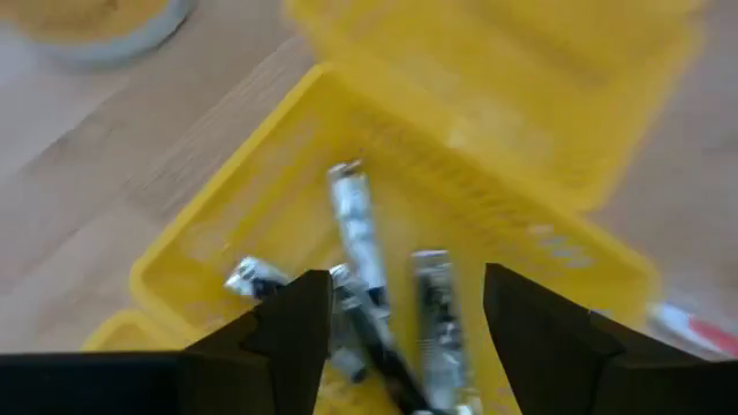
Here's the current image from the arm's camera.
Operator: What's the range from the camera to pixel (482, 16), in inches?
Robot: Approximately 8.7 inches.
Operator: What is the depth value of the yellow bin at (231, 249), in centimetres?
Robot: Its depth is about 16.1 centimetres.
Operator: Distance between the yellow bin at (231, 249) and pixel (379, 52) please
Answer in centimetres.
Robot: Around 13.7 centimetres, point to point.
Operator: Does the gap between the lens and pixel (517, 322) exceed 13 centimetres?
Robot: no
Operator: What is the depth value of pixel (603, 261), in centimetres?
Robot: Depth: 14.2 centimetres.
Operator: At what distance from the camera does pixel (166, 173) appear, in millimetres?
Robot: About 196 millimetres from the camera.
